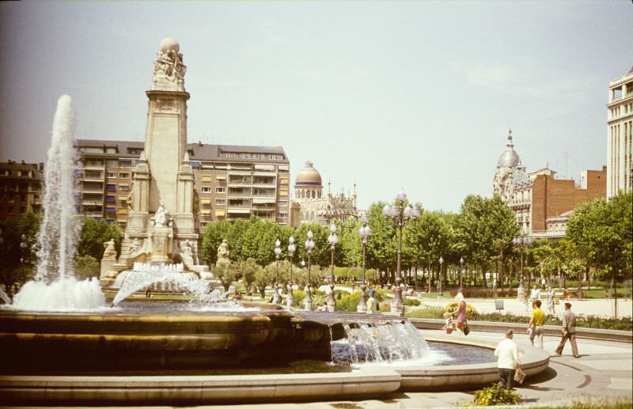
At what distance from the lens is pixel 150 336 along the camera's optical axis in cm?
1346

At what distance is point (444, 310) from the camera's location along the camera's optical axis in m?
34.2

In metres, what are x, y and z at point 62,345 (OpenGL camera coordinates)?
(-4.76, -2.63, -13.16)

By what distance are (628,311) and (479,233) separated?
65.7m

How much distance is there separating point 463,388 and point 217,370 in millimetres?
4922

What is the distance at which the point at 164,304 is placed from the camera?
918 inches

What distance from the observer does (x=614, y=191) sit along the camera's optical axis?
15.8m

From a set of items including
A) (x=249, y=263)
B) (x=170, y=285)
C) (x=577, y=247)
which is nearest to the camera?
(x=577, y=247)

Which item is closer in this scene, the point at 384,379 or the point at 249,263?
the point at 384,379

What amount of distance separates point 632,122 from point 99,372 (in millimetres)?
11531

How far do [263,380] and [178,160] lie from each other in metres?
45.1

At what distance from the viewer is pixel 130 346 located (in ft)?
43.9

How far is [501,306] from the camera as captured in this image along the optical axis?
1182 inches

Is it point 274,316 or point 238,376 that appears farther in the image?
point 274,316

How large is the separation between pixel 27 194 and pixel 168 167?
114ft

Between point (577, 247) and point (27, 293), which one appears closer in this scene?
point (27, 293)

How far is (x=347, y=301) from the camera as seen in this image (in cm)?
4062

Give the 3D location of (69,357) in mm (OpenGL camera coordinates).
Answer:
(-4642, -2867, -13211)

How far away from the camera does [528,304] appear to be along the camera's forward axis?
41.0m

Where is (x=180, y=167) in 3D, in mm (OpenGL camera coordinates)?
(-10691, 2930, -55438)

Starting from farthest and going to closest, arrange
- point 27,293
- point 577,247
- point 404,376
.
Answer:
point 577,247 → point 27,293 → point 404,376

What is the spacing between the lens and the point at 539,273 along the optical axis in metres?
79.9

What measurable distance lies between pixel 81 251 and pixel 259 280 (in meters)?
21.4
